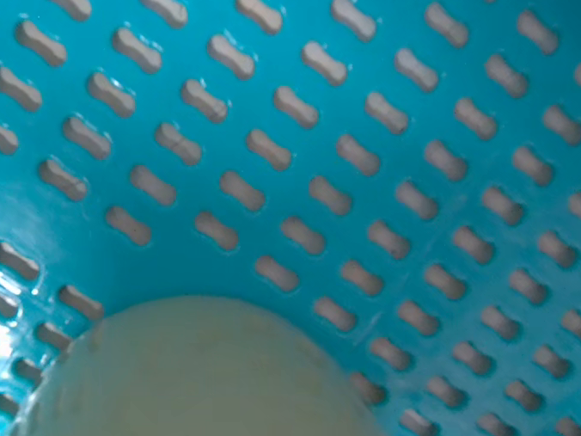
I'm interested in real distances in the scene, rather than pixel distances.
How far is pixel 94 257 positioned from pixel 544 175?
94 mm

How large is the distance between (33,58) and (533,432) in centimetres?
13.3

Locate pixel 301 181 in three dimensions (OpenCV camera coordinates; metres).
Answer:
(0.001, -0.007, 0.122)

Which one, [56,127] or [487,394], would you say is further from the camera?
[487,394]

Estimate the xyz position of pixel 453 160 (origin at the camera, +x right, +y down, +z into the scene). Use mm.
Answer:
(32, -10, 128)

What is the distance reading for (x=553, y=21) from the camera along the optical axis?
127mm

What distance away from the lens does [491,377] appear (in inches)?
5.41

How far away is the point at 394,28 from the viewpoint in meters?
0.121

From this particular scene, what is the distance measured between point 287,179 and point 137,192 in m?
0.031

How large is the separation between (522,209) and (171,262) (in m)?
0.074

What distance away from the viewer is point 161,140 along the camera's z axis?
0.115 metres

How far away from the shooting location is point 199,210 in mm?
118

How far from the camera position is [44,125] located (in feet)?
0.358

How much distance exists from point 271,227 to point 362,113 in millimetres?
28

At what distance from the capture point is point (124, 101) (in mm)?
112

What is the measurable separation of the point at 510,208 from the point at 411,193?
21 mm

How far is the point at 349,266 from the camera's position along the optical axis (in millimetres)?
127

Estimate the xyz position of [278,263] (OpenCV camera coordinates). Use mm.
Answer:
(-3, 9, 123)

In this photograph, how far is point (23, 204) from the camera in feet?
0.361

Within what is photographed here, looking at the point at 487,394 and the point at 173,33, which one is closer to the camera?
the point at 173,33
